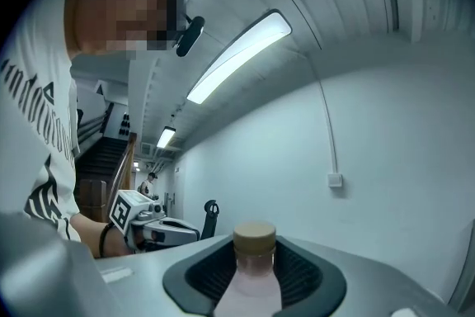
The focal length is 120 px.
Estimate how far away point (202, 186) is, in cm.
204.5
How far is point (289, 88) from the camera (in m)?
1.066
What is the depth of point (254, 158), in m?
1.289
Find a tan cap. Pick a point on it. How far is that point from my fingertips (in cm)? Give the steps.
Where the fingertips would meet: at (248, 234), depth ≈ 10.7 cm
Tan cap: at (255, 238), depth ≈ 8.1 cm
Ahead = object depth - fingertip depth = 8.1 - 10.7 = -2.6 cm
Right of the fingertips ≈ 0.6 cm
Down from the fingertips ≈ -1.0 cm
Distance = √(ahead² + right² + down²) = √((-2.6)² + 0.6² + (-1.0)²) = 2.8 cm
